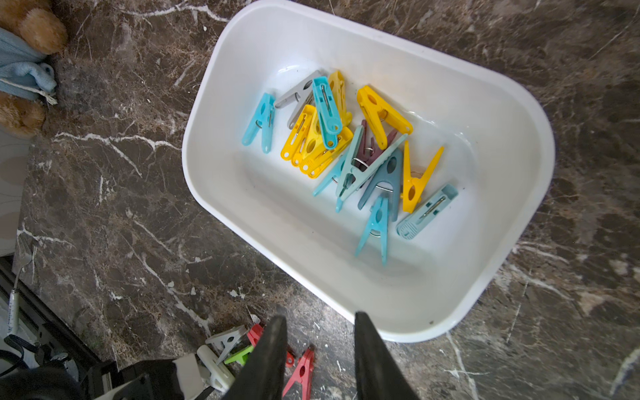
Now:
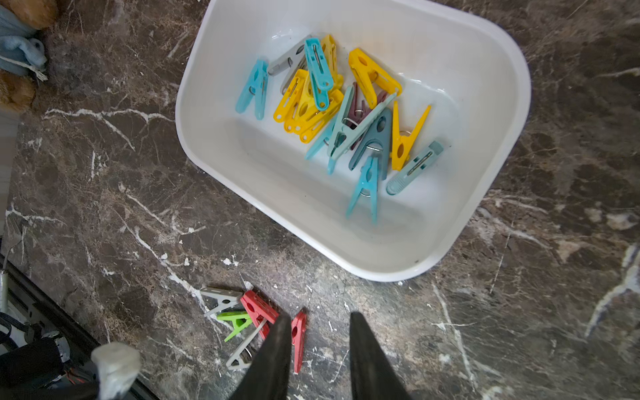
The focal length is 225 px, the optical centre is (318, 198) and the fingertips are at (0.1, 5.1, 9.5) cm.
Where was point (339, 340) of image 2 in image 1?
[347, 381]
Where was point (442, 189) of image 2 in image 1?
[458, 234]
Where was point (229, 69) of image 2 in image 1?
[236, 104]
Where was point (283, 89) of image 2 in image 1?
[290, 123]
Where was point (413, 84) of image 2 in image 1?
[425, 124]
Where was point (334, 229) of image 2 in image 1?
[341, 268]
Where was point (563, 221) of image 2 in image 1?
[586, 272]
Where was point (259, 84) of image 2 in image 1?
[266, 117]
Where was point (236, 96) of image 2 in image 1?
[242, 128]
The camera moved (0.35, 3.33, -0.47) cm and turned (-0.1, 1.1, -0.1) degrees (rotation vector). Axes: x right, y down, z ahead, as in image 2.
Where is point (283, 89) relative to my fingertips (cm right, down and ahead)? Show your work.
Match in image 1: (290, 123)
Lens distortion: small
With the camera's turn undone = (290, 123) rotated by (0.1, -1.1, 0.1) degrees = (286, 122)
Parallax in y = 122 - 89 = 33 px
Pixels from centre = 122 - 198 = -76 px
Depth = (focal length · move down - pixels from centre · move ahead) / parallax = (225 · 3.33 - (-76) · (-0.47)) / 33 = (749.25 - 35.72) / 33 = 713.53 / 33 = 21.6 cm
Right of the camera ≈ -3.4 cm
Down from the camera ≈ -9.8 cm
Offset = (right, down, depth) - fingertips = (-3.4, -9.8, 21.6) - (0.1, 5.1, 9.5) = (-3.5, -14.9, 12.1) cm
Would the fingertips close on that exact spot? no
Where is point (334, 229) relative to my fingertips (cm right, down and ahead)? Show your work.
Match in image 1: (341, 268)
Lens distortion: small
With the camera's turn undone = (341, 268) rotated by (0.1, -1.1, 0.1) degrees = (337, 267)
Parallax in y = 267 - 229 = 38 px
Pixels from centre = 267 - 198 = 69 px
Depth = (focal length · move down - pixels from centre · move ahead) / parallax = (225 · 3.33 - 69 · (-0.47)) / 38 = (749.25 - (-32.43)) / 38 = 781.68 / 38 = 20.6 cm
Right of the camera ≈ 1.4 cm
Down from the camera ≈ 2.7 cm
Offset = (right, down, depth) - fingertips = (1.4, 2.7, 20.6) - (0.1, 5.1, 9.5) = (1.3, -2.4, 11.1) cm
Would the fingertips close on that exact spot? no
